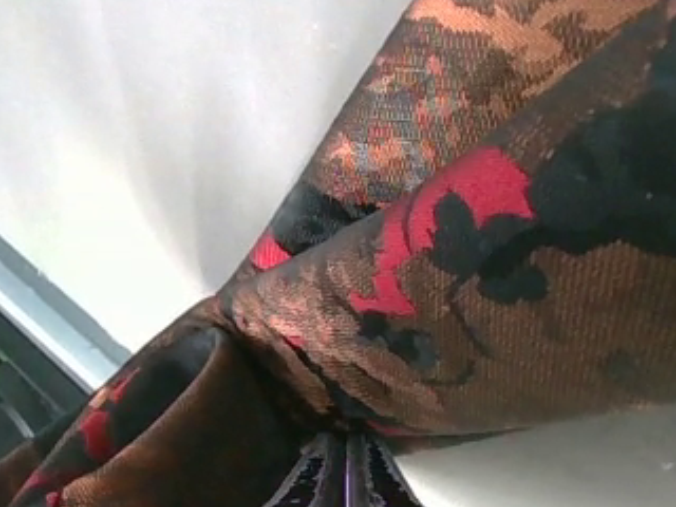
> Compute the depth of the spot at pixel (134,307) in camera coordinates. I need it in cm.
19 centimetres
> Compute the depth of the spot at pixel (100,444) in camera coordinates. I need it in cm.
12 centimetres
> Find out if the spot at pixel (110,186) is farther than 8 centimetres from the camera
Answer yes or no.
yes
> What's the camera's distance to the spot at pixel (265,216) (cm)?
13 centimetres
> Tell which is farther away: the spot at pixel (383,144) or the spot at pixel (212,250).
the spot at pixel (212,250)
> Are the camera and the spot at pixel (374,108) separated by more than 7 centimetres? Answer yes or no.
yes
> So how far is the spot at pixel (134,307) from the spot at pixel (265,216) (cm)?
7 centimetres
